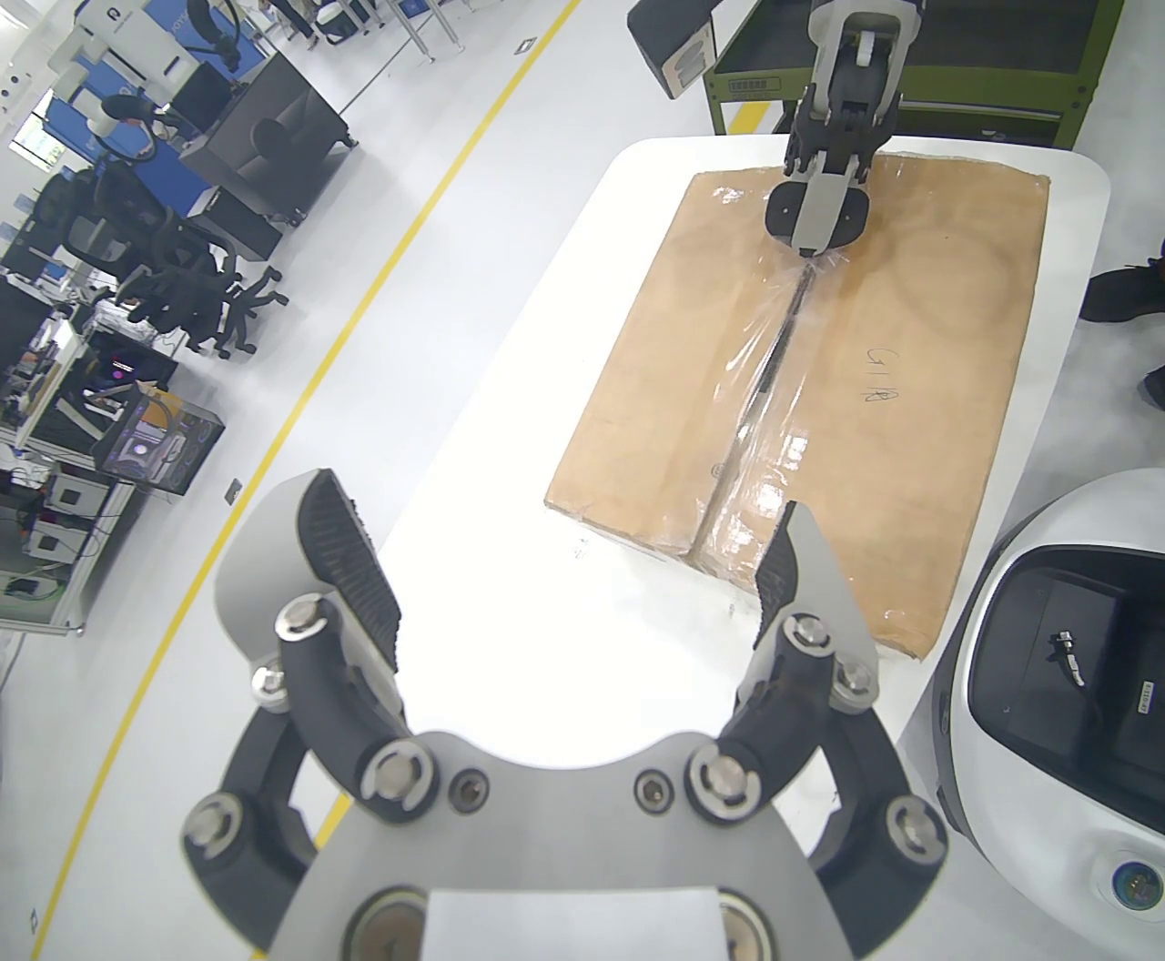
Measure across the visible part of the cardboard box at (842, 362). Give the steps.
True size ≈ 24.7 cm
Endpoints: (643, 283), (1001, 425)
Size in the image = √((1001 - 643)² + (425 - 283)²) = 385 px
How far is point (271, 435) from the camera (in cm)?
216.0
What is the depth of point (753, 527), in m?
0.25
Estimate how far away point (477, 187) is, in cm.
204.2
